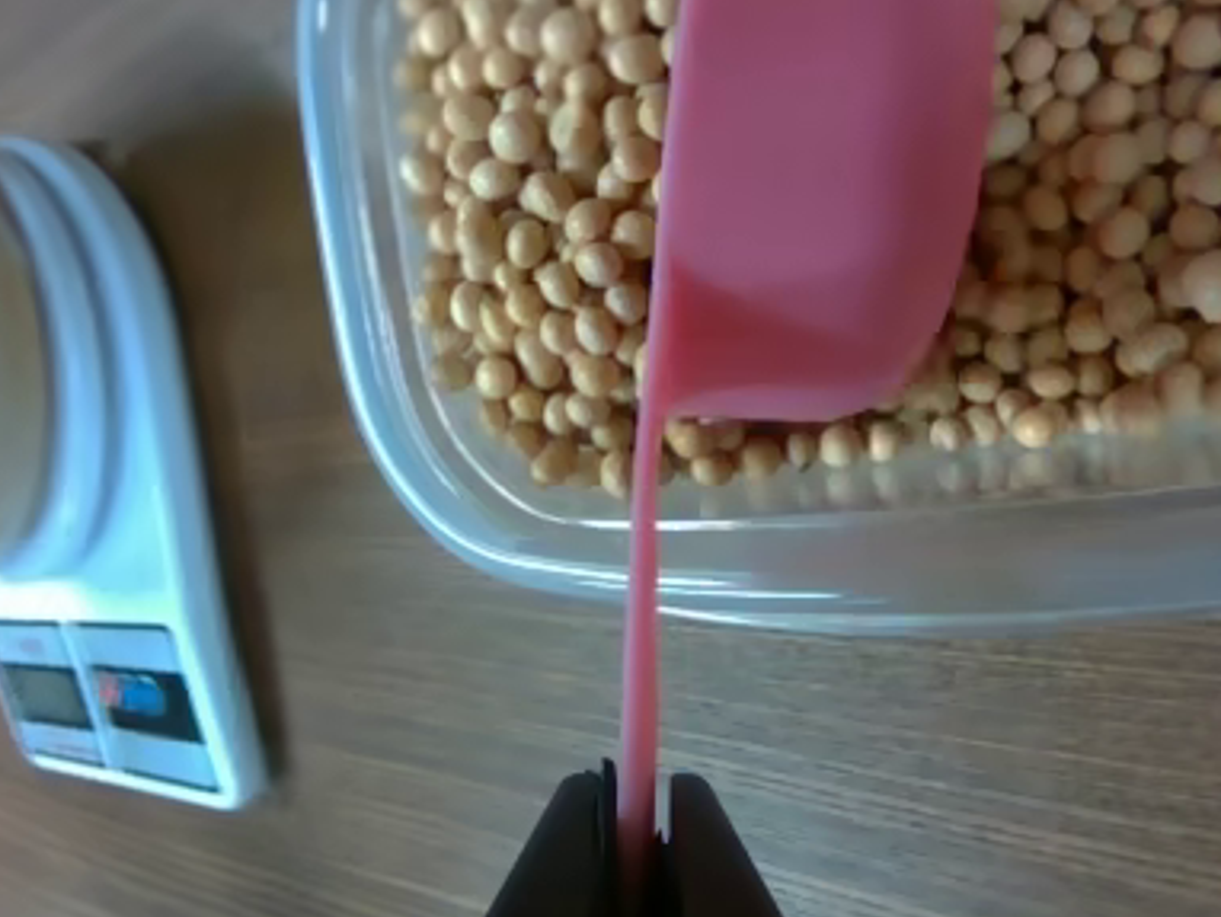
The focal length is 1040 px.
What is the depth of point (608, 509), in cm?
14.2
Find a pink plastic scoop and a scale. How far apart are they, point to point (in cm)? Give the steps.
Pink plastic scoop: pixel (835, 17), depth ≈ 10.3 cm
Scale: pixel (97, 595), depth ≈ 32.8 cm
Difference across the image ≈ 21.2 cm
Depth difference = 32.8 − 10.3 = 22.5 cm
Distance = √(difference across the image² + depth difference²) = √(21.2² + 22.5²) = 30.9 cm
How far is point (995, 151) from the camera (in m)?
0.12
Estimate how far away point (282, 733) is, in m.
0.32
